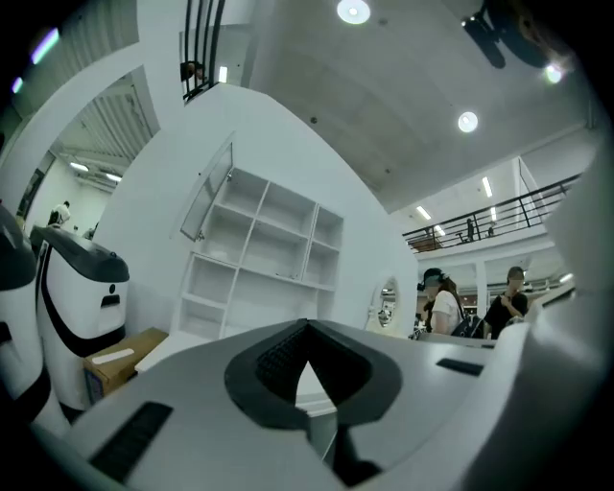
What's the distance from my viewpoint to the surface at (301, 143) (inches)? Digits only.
62.3

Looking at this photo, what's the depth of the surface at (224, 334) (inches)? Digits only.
34.3

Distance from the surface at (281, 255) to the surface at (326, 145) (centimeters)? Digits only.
171.6

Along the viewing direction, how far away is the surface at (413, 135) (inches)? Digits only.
103.2

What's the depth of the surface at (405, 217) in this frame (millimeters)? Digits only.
4621

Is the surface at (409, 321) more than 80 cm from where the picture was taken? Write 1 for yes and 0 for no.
1

